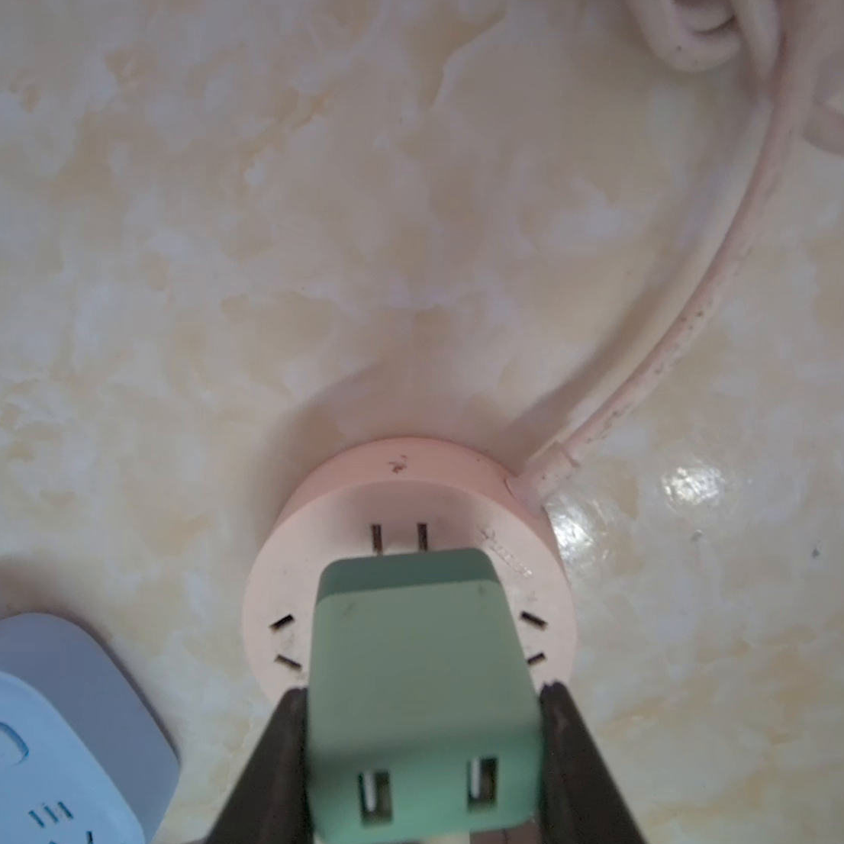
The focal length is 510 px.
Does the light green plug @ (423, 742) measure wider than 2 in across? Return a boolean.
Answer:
False
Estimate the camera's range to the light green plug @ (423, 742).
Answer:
Approximately 82 mm.
